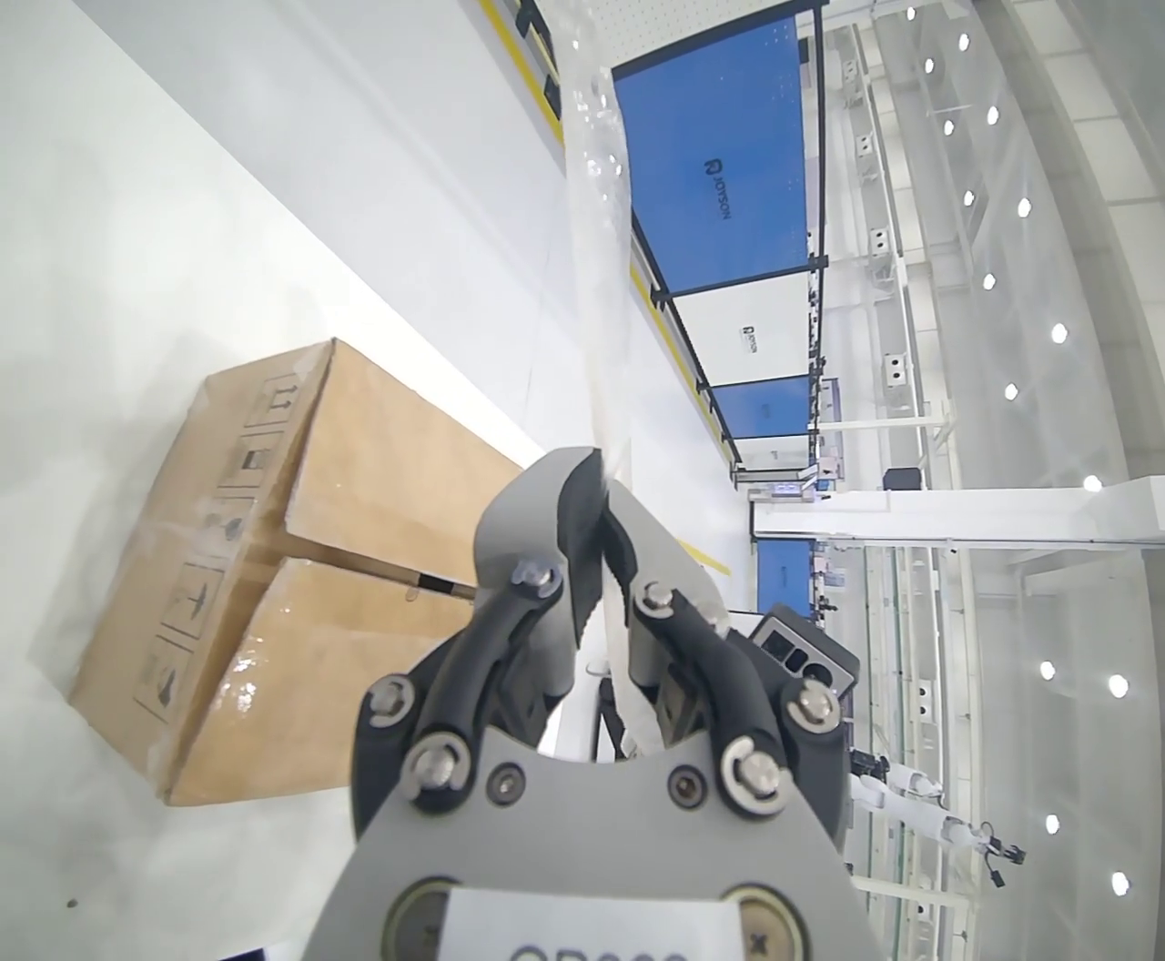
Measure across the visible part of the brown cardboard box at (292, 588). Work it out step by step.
True size ≈ 23.6 cm
Edges: (186, 803), (395, 380)
Apparent size = √((395 - 186)² + (803 - 380)²) = 472 px
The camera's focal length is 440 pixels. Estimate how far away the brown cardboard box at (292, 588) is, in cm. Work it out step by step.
Distance from the camera = focal length · true size / apparent size = 440 · 23.6 / 472 = 22.0 cm
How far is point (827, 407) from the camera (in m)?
5.776
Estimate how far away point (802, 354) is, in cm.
356.1
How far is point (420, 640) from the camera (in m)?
0.283
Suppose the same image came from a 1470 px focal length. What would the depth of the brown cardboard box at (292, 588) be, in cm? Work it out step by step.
Distance from the camera = focal length · true size / apparent size = 1470 · 23.6 / 472 = 73.5 cm
